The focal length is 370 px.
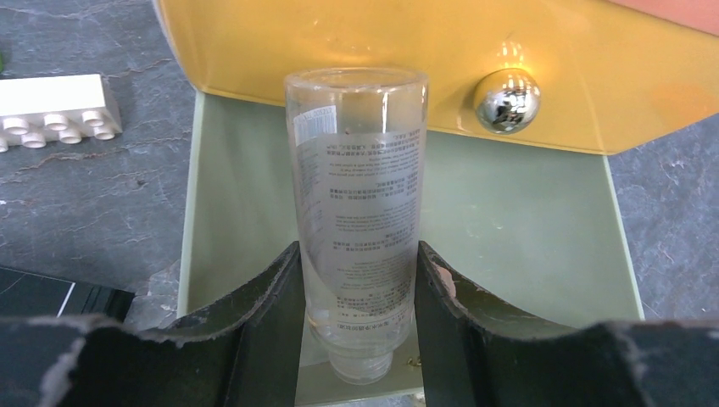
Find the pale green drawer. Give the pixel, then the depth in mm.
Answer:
(518, 230), 233 mm

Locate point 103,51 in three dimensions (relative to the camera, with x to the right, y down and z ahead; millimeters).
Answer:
(-161, -94, 223)

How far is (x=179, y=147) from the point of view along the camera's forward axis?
0.730 feet

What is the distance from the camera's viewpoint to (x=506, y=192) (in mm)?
239

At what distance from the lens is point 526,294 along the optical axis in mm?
224

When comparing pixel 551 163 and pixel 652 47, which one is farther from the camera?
pixel 551 163

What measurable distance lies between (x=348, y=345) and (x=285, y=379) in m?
0.036

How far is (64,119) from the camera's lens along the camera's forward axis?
0.603ft

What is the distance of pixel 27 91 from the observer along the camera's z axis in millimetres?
176

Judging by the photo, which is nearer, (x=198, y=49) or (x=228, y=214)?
(x=198, y=49)

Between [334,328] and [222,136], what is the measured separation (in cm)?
9.0

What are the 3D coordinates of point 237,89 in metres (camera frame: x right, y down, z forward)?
(-0.048, -0.043, 0.137)

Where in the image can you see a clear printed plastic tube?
[356,162]

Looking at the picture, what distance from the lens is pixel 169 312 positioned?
0.651 feet

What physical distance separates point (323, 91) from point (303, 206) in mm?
38

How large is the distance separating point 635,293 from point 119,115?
0.303m

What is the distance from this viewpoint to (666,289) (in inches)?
12.65

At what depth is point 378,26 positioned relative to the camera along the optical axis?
11.3cm

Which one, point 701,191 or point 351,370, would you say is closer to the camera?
point 351,370
